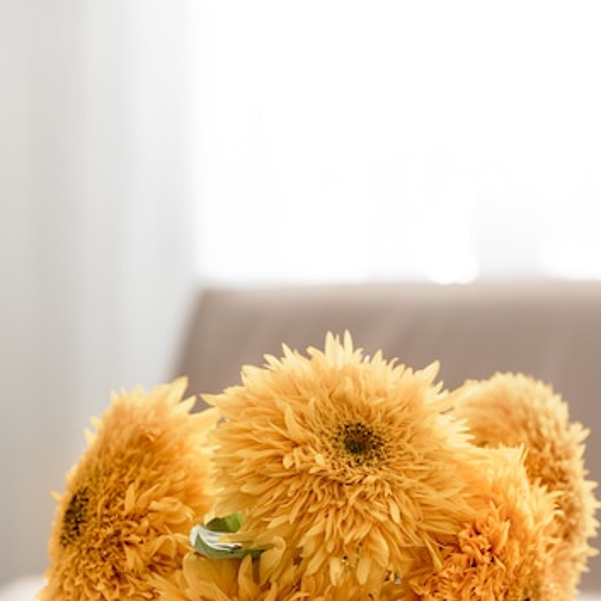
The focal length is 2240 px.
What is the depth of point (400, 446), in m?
1.099
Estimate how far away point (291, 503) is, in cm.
109.1
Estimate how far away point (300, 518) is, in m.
1.096
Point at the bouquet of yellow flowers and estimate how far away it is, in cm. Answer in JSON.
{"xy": [329, 554], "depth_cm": 109.2}
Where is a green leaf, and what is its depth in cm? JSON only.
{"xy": [218, 540], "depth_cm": 113.1}
